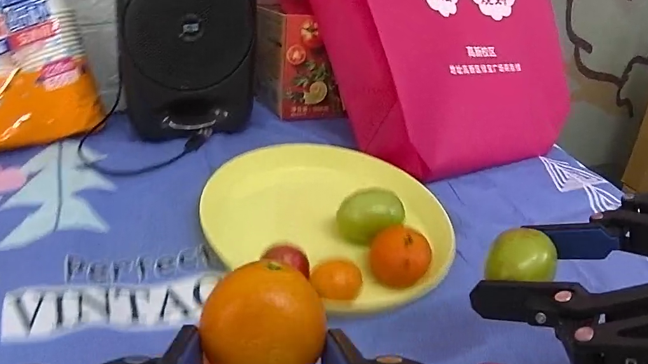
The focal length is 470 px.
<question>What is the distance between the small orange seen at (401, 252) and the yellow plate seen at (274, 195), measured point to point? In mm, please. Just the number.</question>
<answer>123</answer>
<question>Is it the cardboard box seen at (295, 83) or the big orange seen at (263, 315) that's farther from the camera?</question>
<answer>cardboard box</answer>
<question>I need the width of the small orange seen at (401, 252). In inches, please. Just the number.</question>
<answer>1.6</answer>
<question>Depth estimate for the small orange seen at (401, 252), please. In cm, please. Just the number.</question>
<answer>29.2</answer>
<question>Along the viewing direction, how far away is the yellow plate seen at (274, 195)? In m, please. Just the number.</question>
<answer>0.377</answer>
